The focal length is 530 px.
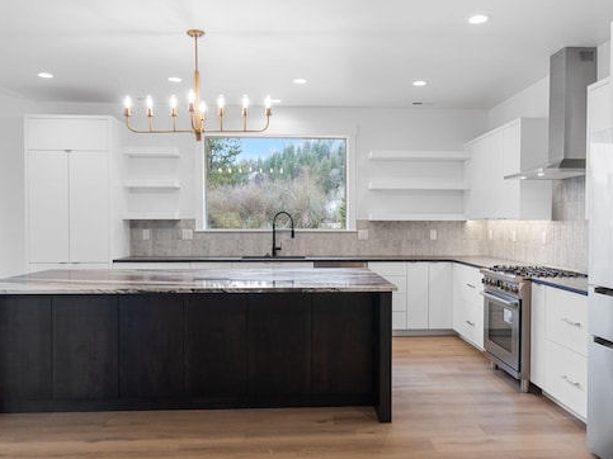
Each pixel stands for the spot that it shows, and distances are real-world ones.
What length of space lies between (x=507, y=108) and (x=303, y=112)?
230 cm

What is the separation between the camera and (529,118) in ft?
15.4

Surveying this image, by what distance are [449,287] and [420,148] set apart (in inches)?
67.7

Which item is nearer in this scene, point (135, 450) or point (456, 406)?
point (135, 450)

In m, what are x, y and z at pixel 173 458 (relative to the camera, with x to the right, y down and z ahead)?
(-0.71, 1.23, 2.87)

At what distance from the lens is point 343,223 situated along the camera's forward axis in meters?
6.41

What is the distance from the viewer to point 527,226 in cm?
526

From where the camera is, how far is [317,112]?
6312 millimetres

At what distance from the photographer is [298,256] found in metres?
6.19

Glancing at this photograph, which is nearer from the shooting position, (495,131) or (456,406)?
(456,406)

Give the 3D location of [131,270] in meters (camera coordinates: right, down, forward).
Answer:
(-1.34, 0.32, 4.16)

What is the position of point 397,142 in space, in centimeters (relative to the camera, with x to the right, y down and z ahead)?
(110, -104, 636)

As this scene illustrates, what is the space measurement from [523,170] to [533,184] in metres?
0.19

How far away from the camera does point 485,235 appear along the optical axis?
6284mm

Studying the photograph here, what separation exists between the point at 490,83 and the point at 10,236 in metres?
5.47

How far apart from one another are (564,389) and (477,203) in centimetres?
275

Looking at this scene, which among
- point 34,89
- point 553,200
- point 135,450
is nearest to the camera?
point 135,450

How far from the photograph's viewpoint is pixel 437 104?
6.10 m

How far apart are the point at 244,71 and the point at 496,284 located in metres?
2.90

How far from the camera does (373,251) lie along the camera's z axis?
6364mm

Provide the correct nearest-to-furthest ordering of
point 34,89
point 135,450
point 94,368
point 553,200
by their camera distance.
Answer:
point 135,450, point 94,368, point 553,200, point 34,89

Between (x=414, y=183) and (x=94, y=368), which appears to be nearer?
(x=94, y=368)

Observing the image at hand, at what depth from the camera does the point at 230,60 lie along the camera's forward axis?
4.55 meters
